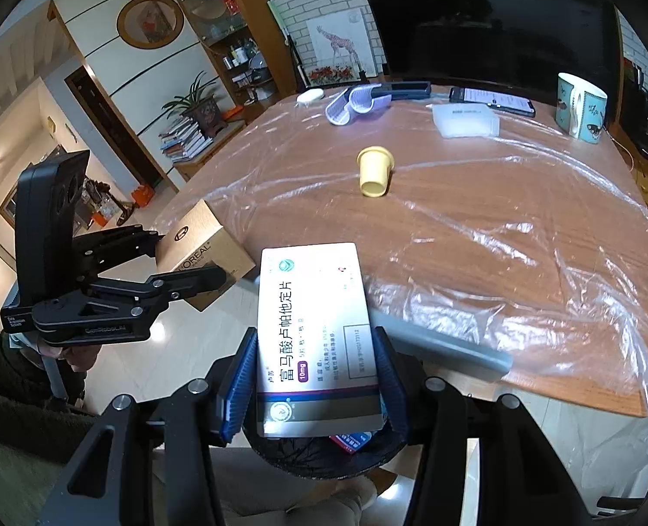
Q1. How far off is the surface at [423, 247] from whoever took this picture (centimeters)? Number only.
A1. 19.6

Q2. i need the depth for the surface at [458, 279]
(Unit: centimeters) Number only.
A2. 17.1

Q3. Find the distance between the surface at [409, 331] and the camera. (Unit: centimeters) Number only.
A3. 14.4

Q4. Which lies at the greater depth: the surface at [226, 123] or the surface at [264, 184]?
A4. surface at [226, 123]

Q5. Checking: how far is the surface at [529, 218] from my camera right now (centimeters)? Number only.
A5. 17.7

